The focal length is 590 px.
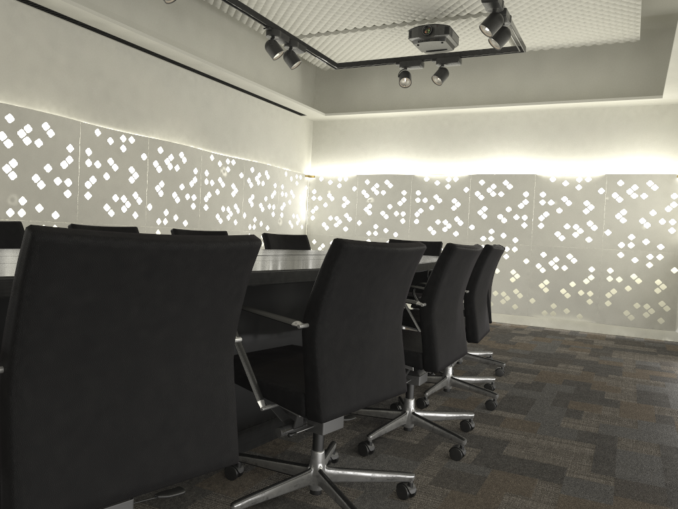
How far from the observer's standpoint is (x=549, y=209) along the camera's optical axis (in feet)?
17.5

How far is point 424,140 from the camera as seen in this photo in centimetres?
599

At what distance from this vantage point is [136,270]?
91 cm

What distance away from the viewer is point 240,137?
5.39 meters

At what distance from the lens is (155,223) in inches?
174

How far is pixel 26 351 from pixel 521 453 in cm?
181

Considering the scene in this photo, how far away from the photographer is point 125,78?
13.6ft

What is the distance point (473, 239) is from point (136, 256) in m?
5.01

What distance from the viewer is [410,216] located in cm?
591

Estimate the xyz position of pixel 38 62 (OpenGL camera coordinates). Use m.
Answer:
(-1.82, 1.16, -3.54)

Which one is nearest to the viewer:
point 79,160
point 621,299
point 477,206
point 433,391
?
point 433,391

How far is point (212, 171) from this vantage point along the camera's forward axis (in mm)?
4978

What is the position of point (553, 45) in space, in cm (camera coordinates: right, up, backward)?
(186, 180, -507)

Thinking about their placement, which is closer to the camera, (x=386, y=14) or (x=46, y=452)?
(x=46, y=452)

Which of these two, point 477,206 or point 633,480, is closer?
point 633,480

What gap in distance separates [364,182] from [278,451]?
4353mm

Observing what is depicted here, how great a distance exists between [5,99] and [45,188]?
543 millimetres

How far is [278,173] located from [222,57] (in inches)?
49.7

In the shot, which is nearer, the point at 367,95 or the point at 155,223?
the point at 155,223

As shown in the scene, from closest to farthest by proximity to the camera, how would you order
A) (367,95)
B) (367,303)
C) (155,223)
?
(367,303), (155,223), (367,95)

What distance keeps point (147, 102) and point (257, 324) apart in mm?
2904

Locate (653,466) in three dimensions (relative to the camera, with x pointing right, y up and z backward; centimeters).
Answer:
(111, -75, -208)

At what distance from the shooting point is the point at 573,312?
5252mm
